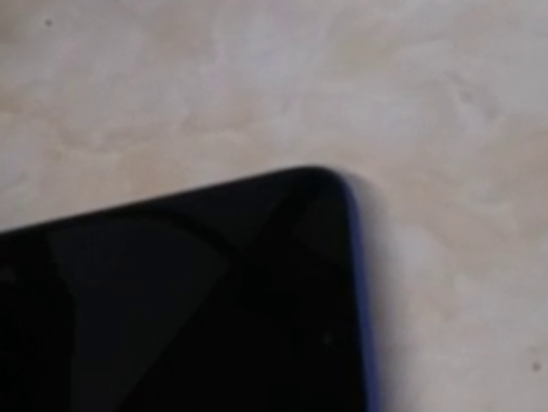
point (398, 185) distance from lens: 22.1 cm.
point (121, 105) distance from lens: 25.8 cm.
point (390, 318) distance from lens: 20.4 cm.
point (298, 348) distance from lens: 19.4 cm.
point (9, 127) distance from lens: 26.5 cm.
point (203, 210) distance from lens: 22.0 cm.
